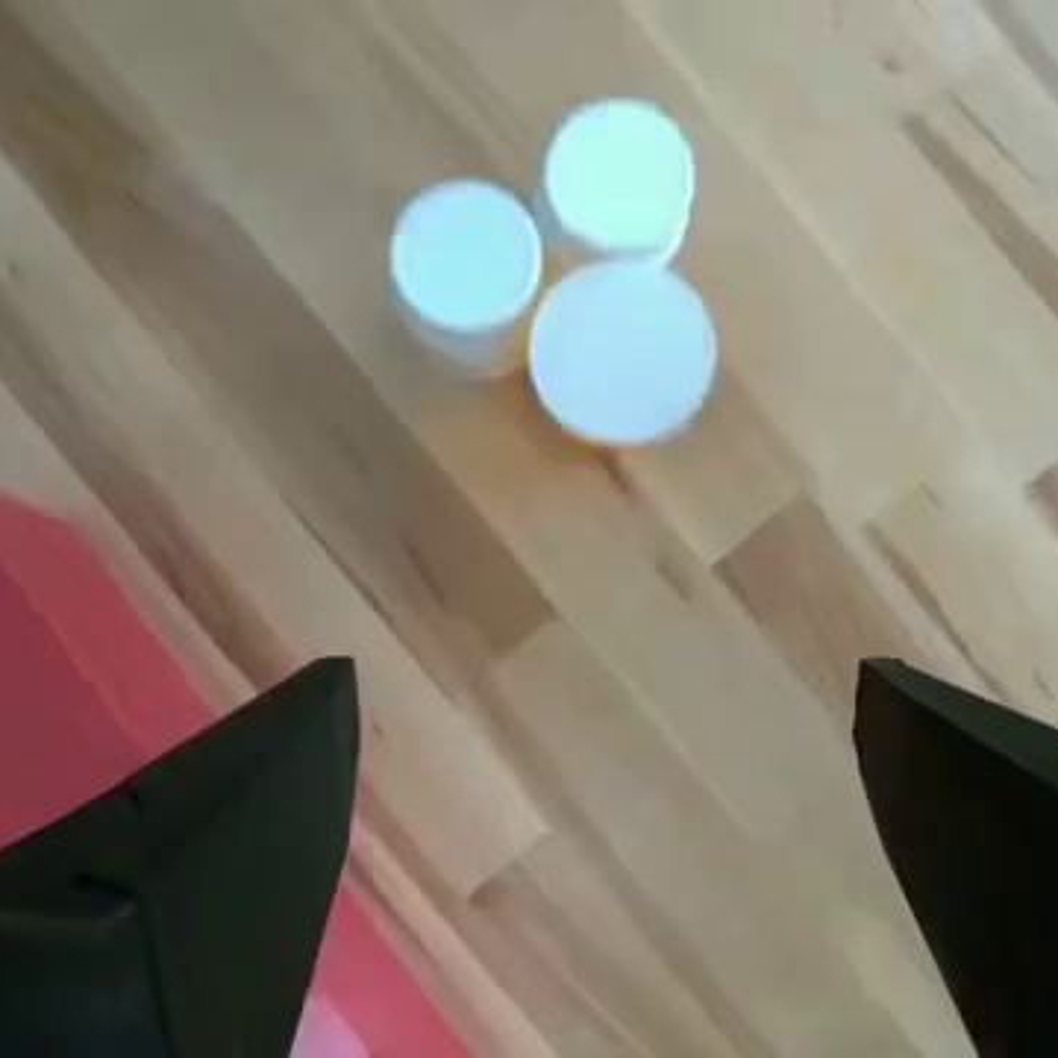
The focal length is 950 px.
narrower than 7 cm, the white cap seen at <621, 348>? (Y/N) Y
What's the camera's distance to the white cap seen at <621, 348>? 9.0 in
